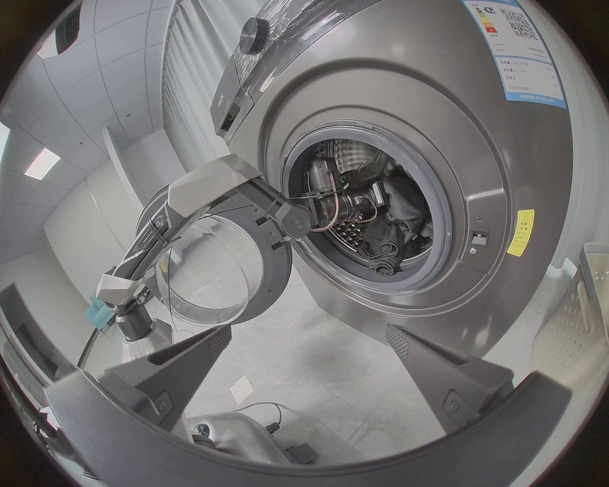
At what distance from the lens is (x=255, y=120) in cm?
24.8

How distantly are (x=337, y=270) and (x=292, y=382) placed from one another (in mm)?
450

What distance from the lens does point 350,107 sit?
0.150 metres

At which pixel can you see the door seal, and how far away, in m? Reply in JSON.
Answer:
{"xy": [438, 236], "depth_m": 0.166}

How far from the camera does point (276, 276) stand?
453 millimetres

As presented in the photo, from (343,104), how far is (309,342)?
709 millimetres

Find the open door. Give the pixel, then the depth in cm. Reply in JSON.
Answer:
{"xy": [215, 266], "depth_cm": 40.7}

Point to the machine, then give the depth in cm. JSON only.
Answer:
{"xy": [308, 330], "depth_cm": 64.6}

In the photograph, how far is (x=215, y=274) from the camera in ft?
1.366

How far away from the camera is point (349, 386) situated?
1.311ft

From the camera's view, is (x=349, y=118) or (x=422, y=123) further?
(x=349, y=118)

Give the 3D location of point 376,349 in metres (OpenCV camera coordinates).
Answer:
(0.242, 0.356, 0.466)

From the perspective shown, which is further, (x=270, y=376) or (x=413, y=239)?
(x=270, y=376)

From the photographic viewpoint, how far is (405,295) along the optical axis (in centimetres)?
27.5

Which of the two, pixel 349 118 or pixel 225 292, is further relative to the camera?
pixel 225 292

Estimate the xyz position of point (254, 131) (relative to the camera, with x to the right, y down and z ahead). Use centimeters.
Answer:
(-9.6, -21.4, 27.2)

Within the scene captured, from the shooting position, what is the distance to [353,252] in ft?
1.364

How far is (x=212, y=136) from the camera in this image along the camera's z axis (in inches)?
53.58

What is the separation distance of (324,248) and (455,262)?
29.1cm

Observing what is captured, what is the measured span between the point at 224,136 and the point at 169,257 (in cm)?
34.5
